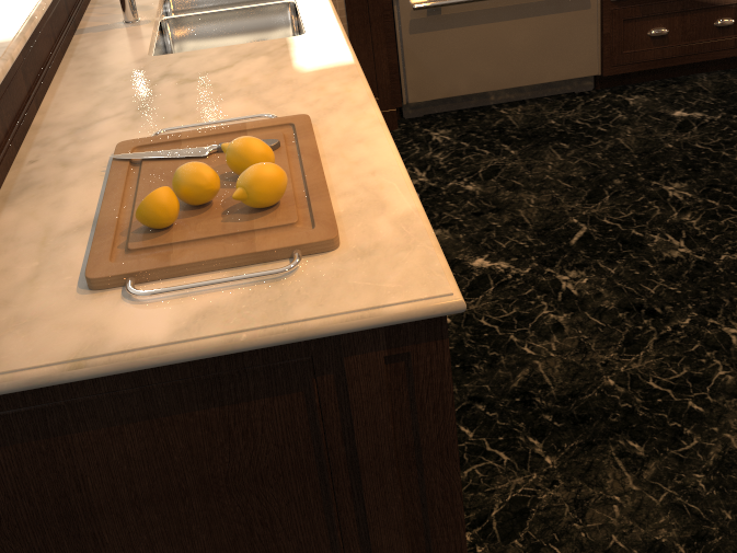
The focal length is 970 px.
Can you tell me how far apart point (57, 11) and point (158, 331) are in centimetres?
158

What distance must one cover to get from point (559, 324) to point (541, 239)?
51 centimetres

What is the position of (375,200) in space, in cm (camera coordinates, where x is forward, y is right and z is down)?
(161, 1, -13)

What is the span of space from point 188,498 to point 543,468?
1099mm

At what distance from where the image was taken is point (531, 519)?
2203 millimetres

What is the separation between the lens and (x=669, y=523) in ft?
7.03

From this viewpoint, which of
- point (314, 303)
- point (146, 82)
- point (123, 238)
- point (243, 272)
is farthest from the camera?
point (146, 82)

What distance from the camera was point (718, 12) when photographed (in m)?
4.20

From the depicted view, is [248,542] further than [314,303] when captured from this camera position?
Yes

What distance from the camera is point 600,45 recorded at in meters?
4.21

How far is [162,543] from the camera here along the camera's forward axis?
152 centimetres

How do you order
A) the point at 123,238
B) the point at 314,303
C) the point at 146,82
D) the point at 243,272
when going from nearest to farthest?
the point at 314,303 → the point at 243,272 → the point at 123,238 → the point at 146,82

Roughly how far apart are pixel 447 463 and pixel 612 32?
10.3 ft

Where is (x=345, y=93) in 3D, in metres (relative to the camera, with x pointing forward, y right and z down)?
(2.08, -0.05, -0.40)

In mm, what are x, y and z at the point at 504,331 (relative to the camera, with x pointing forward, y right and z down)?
(2833, 397, 158)

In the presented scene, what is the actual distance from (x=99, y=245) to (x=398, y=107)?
2.92m

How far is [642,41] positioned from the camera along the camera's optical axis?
13.8 feet

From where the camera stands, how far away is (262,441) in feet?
4.76

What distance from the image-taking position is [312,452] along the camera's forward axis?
4.85 ft

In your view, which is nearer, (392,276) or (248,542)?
(392,276)

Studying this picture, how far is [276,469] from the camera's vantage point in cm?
148

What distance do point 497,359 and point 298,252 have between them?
1371mm

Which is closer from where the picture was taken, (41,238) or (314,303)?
(314,303)
